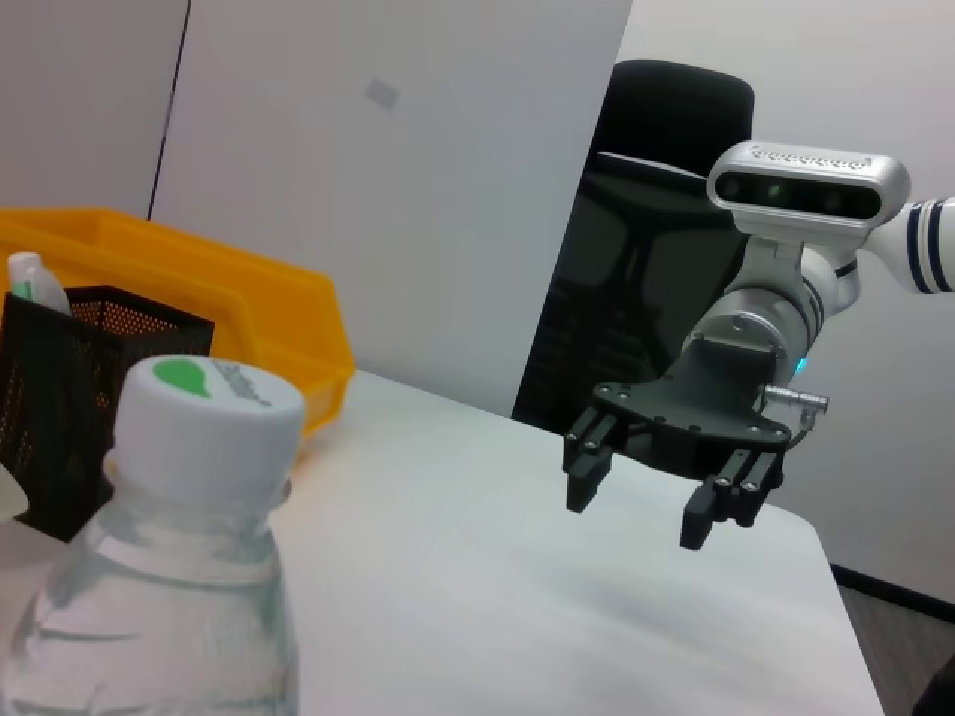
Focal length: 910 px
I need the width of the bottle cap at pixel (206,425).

The bottle cap at pixel (206,425) measures 0.032 m across.

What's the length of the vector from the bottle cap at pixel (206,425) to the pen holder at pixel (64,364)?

From the bottle cap at pixel (206,425) to the pen holder at pixel (64,364) it is 0.306 m.

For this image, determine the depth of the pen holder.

The scene depth at the pen holder is 0.424 m.

